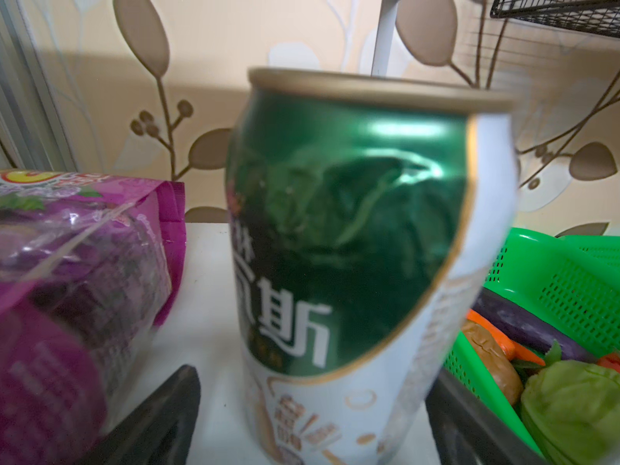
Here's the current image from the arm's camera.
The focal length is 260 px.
nearer item, the spot at <73, 309> vs the spot at <238, 389>: The spot at <73, 309>.
nearer item, the spot at <7, 206> vs the spot at <501, 349>: The spot at <7, 206>.
nearer item, the spot at <355, 395> vs the spot at <368, 50>: The spot at <355, 395>.
